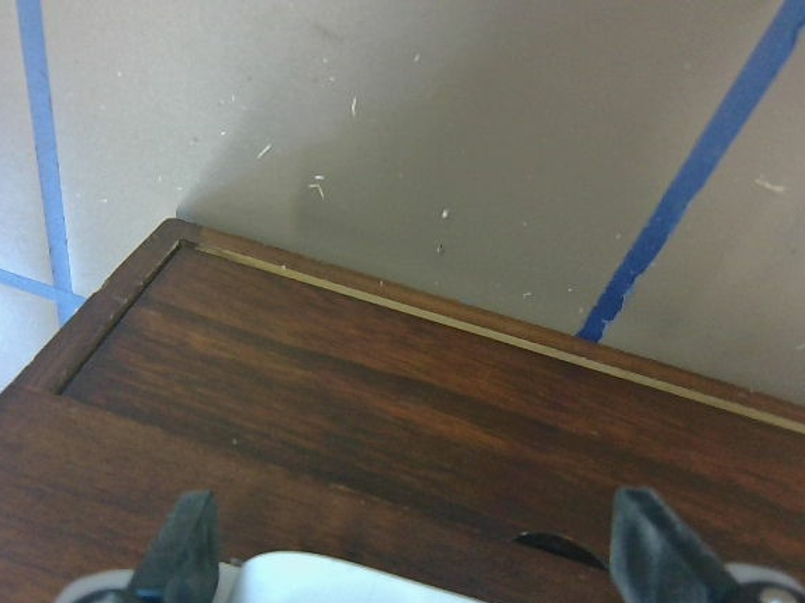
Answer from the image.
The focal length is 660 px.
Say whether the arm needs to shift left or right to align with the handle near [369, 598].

left

